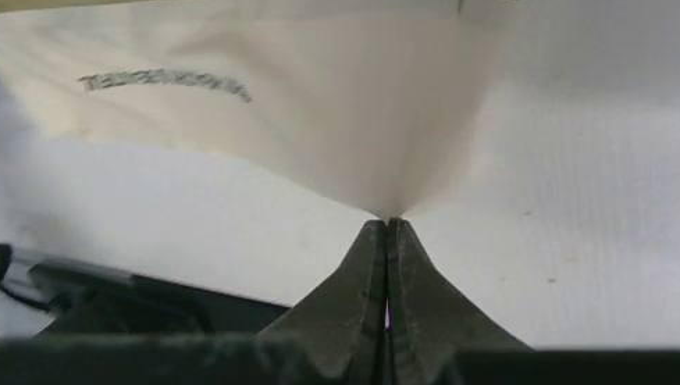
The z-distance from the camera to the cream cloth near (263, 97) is 236 mm.
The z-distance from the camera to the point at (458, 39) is 178 mm.
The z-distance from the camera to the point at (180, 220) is 327 mm.
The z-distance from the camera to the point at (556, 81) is 169 mm.
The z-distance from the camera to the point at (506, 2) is 164 mm.
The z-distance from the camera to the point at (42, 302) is 492 mm.
